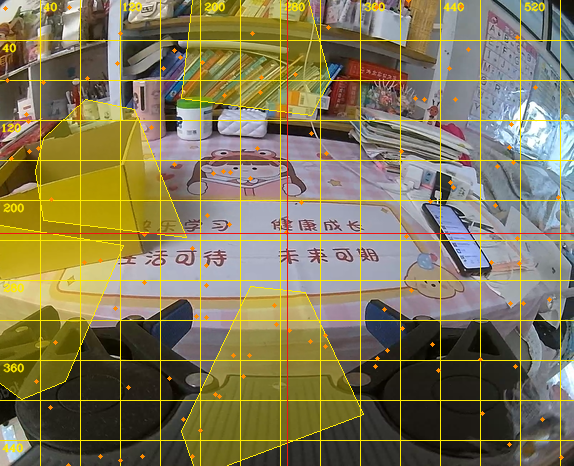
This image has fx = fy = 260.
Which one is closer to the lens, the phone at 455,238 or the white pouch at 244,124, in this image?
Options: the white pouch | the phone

the phone

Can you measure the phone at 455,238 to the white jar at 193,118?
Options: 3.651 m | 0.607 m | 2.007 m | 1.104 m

0.607 m

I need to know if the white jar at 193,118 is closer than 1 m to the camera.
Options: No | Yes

Yes

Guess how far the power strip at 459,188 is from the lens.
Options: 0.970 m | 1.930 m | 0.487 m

0.487 m

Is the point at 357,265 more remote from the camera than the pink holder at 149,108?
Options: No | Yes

No

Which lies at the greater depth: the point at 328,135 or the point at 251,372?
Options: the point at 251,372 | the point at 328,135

the point at 328,135

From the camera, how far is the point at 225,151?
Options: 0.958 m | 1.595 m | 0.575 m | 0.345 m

0.575 m

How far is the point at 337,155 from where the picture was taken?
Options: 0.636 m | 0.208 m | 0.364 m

0.636 m

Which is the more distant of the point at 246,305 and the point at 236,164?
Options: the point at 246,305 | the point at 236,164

the point at 236,164

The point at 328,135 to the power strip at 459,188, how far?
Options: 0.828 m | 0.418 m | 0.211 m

0.418 m

